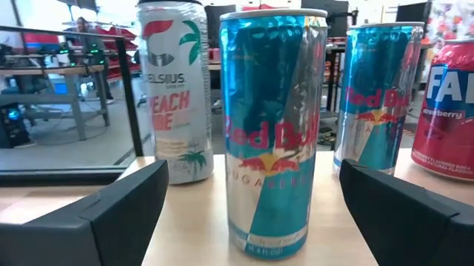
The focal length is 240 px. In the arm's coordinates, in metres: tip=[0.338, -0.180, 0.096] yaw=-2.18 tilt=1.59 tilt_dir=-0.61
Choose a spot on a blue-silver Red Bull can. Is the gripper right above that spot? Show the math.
Blue-silver Red Bull can: pixel (270, 129)
Where the gripper would land: below the image
Offset right in the image ≈ 0.006 m
Offset up in the image ≈ 0.009 m
Image right, in the arm's axes = (cos(yaw), sin(yaw)) = (cos(-2.18), sin(-2.18)) = (-0.572, -0.820)
Image up, in the arm's axes = (-sin(yaw), cos(yaw)) = (0.820, -0.572)
Move = offset right × image right + offset up × image up = 0.006 × (-0.572, -0.820) + 0.009 × (0.820, -0.572) = (0.004, -0.010) m
Goal = tip + move = (0.338, -0.180) + (0.004, -0.010) = (0.342, -0.190) m
Length of the move = √(0.004² + (-0.010)²) = 0.011 m
Lined up (within 0.02 m)? 0.011 < 0.02, so yes
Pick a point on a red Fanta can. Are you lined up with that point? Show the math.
Red Fanta can: pixel (444, 111)
Where the gripper would land: below the image
Offset right in the image ≈ 0.169 m
Offset up in the image ≈ 0.103 m
Image right, in the arm's axes = (cos(yaw), sin(yaw)) = (cos(-2.18), sin(-2.18)) = (-0.572, -0.820)
Image up, in the arm's axes = (-sin(yaw), cos(yaw)) = (0.820, -0.572)
Move = offset right × image right + offset up × image up = 0.169 × (-0.572, -0.820) + 0.103 × (0.820, -0.572) = (-0.012, -0.197) m
Goal = tip + move = (0.338, -0.180) + (-0.012, -0.197) = (0.326, -0.377) m
Length of the move = √((-0.012)² + (-0.197)²) = 0.197 m
Lined up (within 0.02 m)? 0.197 ≥ 0.02, so no
